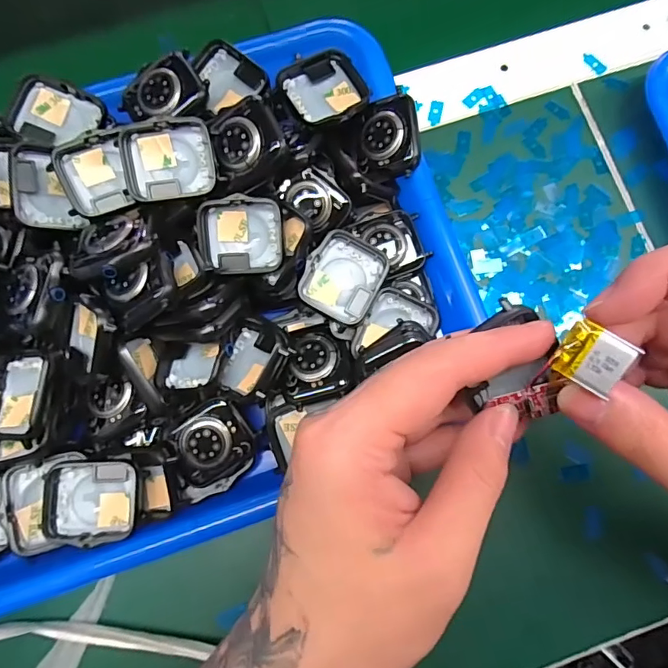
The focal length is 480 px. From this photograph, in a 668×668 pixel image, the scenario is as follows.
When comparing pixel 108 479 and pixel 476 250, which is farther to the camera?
pixel 476 250

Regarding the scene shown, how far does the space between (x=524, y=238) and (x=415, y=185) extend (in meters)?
0.076

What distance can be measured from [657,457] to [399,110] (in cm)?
20.1

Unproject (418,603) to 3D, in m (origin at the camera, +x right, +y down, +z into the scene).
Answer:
(0.025, 0.079, 0.140)

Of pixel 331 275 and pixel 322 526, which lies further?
pixel 331 275

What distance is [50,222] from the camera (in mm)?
249

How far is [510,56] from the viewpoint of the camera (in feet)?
0.976

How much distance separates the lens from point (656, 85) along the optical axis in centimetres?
26.3

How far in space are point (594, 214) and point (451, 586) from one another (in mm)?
234

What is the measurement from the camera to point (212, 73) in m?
0.268

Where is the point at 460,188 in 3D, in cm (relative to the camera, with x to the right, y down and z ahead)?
(7.7, -8.8, 28.6)

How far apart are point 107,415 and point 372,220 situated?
168 mm

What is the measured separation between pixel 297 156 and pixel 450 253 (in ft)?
0.309

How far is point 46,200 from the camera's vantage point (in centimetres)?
25.1

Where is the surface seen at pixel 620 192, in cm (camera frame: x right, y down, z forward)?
(17.3, -8.6, 28.1)

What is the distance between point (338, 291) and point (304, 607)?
0.487ft

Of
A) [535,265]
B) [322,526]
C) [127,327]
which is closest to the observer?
[322,526]

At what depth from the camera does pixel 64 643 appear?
9.73 inches

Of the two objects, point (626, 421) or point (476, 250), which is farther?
point (476, 250)

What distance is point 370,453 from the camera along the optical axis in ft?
0.460

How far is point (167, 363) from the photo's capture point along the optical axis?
251 mm

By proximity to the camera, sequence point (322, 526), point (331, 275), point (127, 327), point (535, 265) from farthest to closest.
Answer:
point (535, 265) > point (331, 275) > point (127, 327) > point (322, 526)

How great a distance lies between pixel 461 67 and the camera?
296 millimetres
